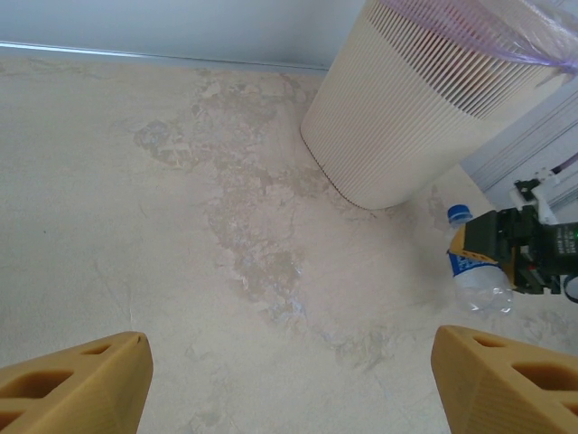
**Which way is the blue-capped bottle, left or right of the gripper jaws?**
Right

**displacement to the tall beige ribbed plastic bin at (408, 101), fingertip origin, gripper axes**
136 millimetres right / 12 millimetres up / 345 millimetres forward

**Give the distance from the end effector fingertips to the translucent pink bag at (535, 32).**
365 millimetres

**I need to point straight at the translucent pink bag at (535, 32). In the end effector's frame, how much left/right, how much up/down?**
219 millimetres right / 82 millimetres up

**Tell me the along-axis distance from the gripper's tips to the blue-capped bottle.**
267 millimetres

